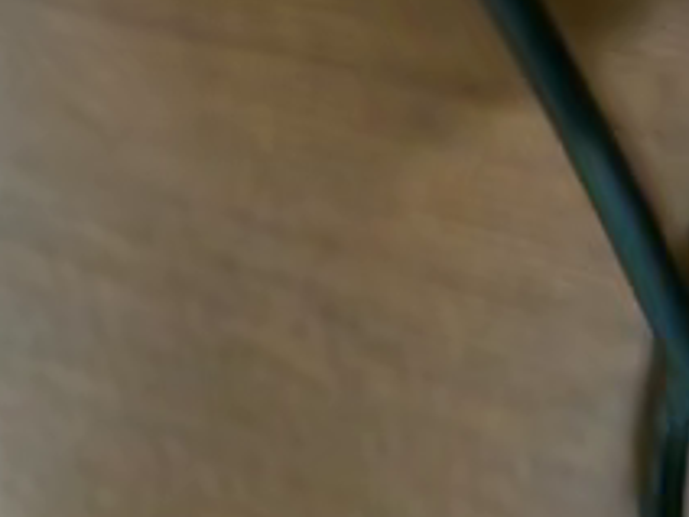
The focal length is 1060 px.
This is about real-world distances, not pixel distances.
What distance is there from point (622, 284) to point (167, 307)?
6.8cm

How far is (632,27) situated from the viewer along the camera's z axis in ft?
0.451

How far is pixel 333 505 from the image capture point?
17.5cm

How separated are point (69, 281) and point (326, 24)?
61mm

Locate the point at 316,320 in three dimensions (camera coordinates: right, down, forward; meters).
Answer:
(-0.005, 0.010, 0.163)

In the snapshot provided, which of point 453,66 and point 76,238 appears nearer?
point 453,66

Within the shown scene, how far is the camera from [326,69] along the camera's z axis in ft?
0.490

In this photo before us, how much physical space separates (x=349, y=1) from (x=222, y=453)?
7.7cm

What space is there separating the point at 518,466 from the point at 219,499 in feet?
0.169

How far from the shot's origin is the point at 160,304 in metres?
0.170

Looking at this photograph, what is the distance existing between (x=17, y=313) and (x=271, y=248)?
0.165 ft

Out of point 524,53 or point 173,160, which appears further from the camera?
point 173,160

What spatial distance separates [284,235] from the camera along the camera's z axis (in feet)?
0.525

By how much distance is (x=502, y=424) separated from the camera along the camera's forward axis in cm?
16.1

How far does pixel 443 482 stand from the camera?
0.167m

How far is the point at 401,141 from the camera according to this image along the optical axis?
150 mm

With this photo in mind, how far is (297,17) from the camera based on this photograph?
0.148 m

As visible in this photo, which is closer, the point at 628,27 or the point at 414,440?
the point at 628,27

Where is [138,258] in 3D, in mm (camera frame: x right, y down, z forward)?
(-33, 0, 168)

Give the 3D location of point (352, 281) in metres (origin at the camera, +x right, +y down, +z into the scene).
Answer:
(0.001, 0.004, 0.159)

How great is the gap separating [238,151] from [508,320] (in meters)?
0.045
